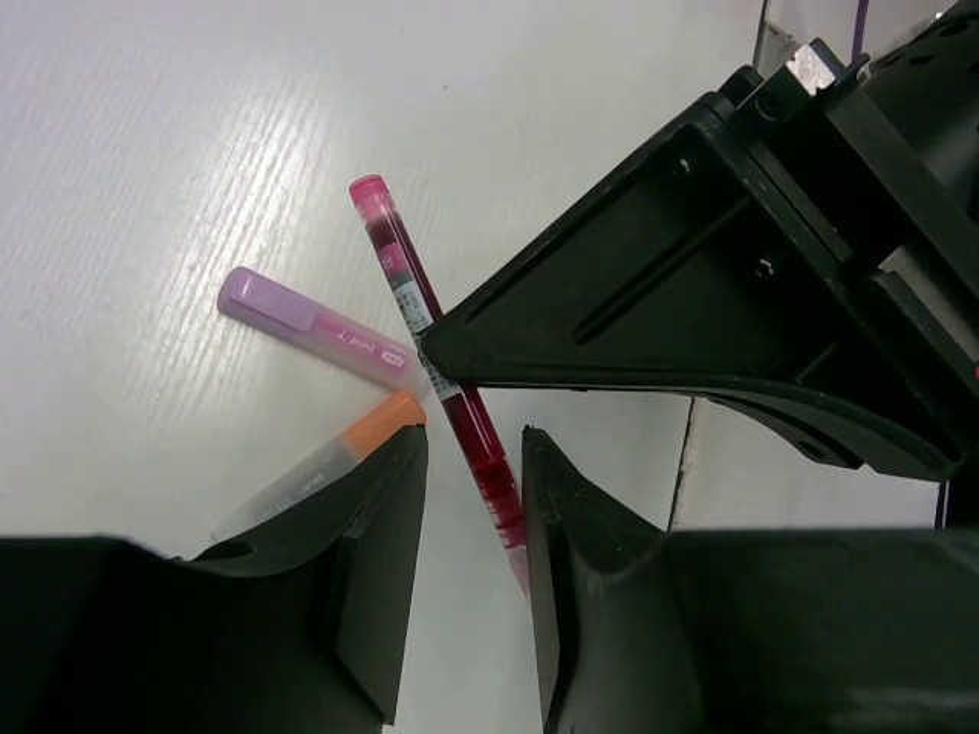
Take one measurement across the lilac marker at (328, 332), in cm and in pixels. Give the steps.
Real size ≈ 2.5 cm
Edge pixels: (317, 356), (337, 313)
Size in pixels = √((337 − 317)² + (356 − 313)²) = 47 px
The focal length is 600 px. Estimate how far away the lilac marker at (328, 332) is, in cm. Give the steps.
Depth = focal length × real size ÷ size in pixels = 600 × 2.5 ÷ 47 = 31.9 cm
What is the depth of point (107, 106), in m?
0.282
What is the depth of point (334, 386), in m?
0.319
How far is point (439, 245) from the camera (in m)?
0.354
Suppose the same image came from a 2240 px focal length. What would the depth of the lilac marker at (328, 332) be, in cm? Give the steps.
Depth = focal length × real size ÷ size in pixels = 2240 × 2.5 ÷ 47 = 119.1 cm
